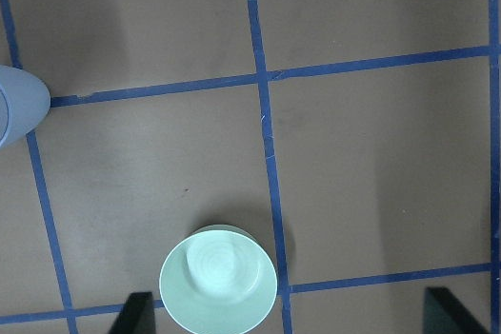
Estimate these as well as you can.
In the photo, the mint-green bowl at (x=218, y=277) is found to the left of the gripper.
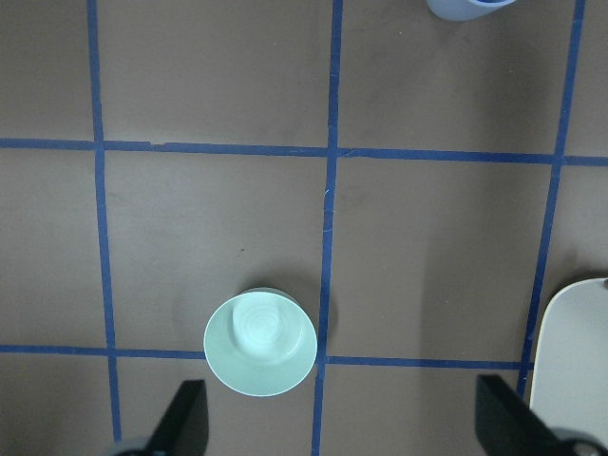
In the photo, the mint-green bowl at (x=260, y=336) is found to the left of the gripper.
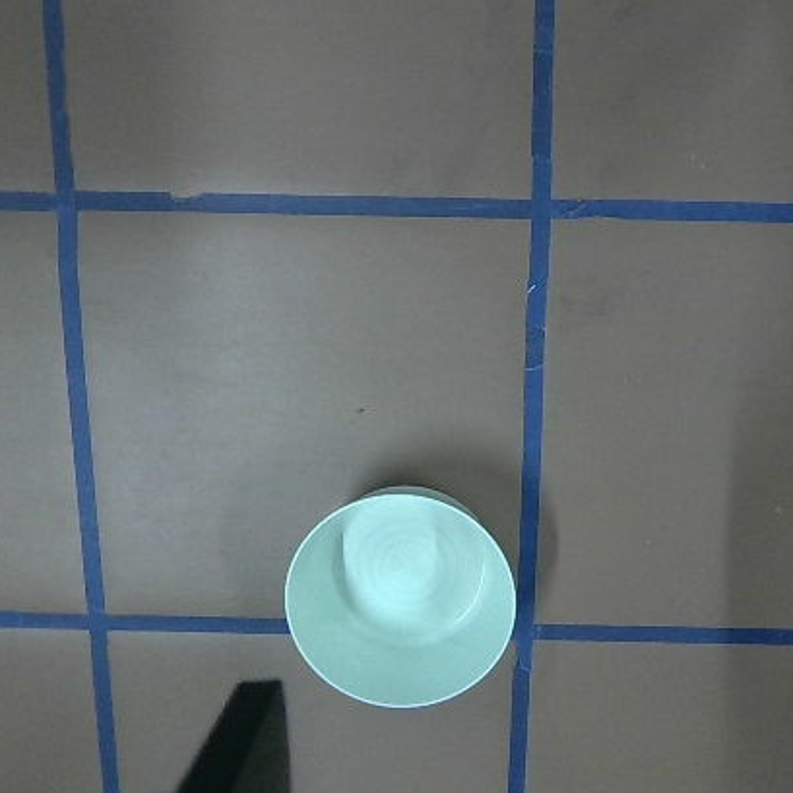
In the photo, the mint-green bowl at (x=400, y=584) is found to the left of the gripper.
